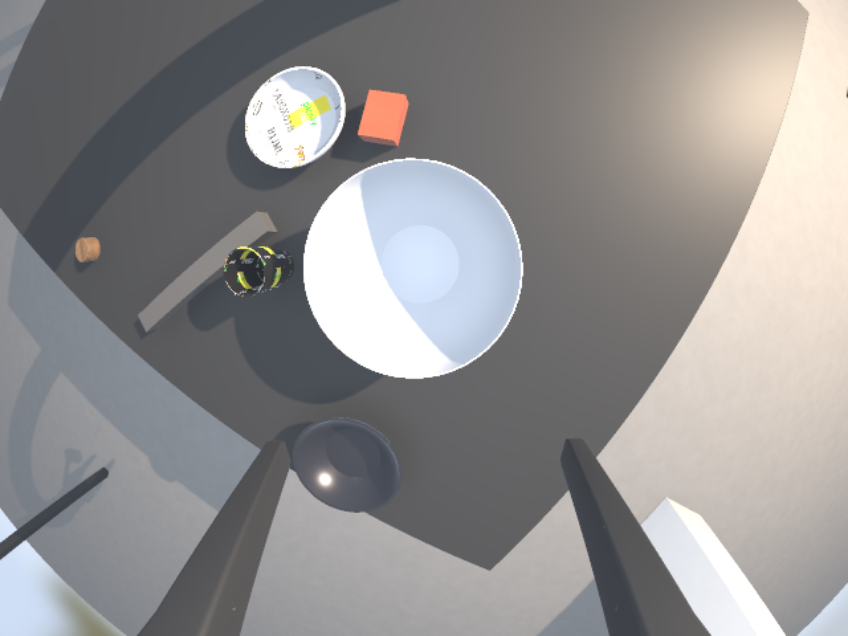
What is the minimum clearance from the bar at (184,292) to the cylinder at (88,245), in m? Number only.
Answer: 0.123
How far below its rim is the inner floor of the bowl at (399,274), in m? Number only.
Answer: 0.078
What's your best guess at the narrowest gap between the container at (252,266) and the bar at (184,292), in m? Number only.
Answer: 0.009
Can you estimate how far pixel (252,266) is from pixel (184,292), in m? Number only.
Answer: 0.091
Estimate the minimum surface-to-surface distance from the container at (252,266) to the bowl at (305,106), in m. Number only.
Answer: 0.075
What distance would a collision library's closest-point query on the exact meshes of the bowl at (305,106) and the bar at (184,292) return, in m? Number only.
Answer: 0.046
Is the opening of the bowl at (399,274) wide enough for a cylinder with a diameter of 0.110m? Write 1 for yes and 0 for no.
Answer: 1
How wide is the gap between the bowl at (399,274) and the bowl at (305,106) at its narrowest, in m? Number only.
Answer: 0.065
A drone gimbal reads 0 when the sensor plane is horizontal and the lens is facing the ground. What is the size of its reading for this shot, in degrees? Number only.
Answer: 12
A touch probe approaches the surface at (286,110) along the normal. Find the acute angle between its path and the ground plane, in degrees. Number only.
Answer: 90
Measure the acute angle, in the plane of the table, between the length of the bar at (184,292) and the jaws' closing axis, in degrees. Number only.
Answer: 29
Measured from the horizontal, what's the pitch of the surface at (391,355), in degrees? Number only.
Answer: 70
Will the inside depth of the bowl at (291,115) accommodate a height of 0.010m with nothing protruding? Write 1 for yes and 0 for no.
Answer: 1
